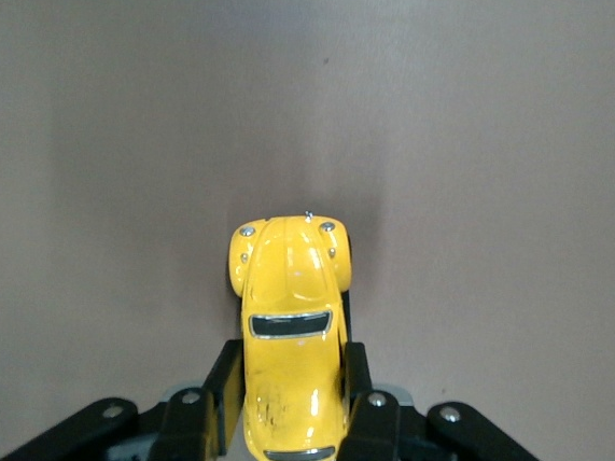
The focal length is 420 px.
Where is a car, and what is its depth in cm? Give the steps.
Position in the image: (290, 261)
Endpoints: (243, 346), (346, 339)
Span in the image = √((346 - 243)² + (346 - 339)²) = 103 px
Physical span ≈ 3.6 cm
Distance = focal length × physical span / span in the image = 420 × 3.6 / 103 = 14.7 cm
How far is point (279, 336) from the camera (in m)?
0.139
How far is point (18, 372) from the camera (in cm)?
17.3
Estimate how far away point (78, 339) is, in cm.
17.4
